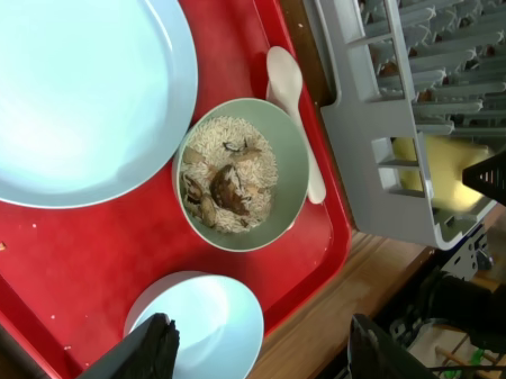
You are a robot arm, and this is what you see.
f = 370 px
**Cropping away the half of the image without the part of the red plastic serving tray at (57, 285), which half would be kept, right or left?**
left

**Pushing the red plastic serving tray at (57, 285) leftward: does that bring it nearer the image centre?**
no

